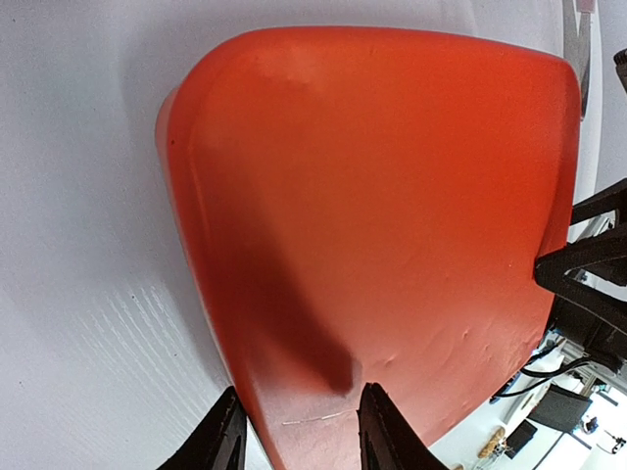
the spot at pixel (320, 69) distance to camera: 6.7 centimeters
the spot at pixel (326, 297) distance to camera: 8.5 centimeters
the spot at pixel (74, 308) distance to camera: 10.8 centimeters
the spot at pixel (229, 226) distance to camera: 6.8 centimeters
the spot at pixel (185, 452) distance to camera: 5.8 centimeters
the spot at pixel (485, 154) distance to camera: 9.9 centimeters
